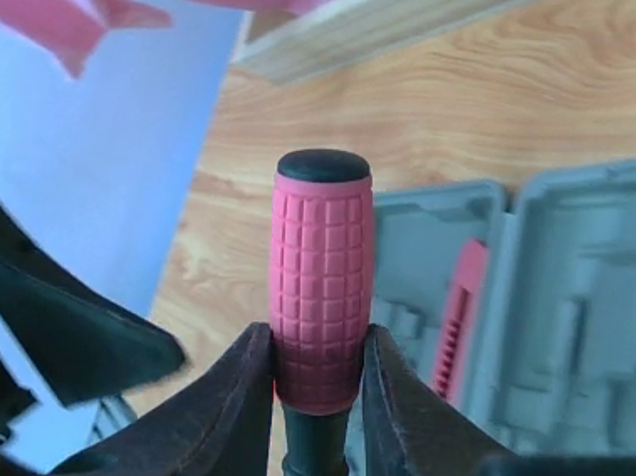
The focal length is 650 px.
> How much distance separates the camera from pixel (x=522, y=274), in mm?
293
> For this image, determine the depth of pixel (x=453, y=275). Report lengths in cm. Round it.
33
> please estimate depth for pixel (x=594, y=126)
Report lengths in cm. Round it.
30
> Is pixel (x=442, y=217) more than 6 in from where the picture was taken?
Yep.
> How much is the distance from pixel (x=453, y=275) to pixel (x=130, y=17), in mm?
297
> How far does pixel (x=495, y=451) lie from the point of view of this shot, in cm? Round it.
8
